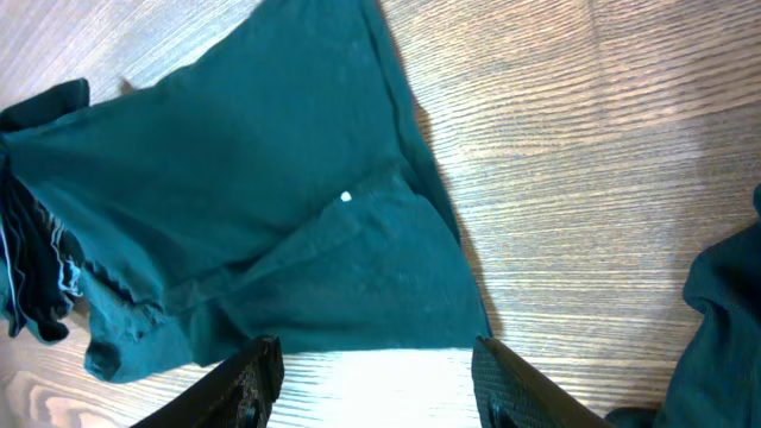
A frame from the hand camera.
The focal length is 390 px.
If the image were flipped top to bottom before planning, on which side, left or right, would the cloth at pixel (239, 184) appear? left
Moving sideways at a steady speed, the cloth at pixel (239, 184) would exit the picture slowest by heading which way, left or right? right
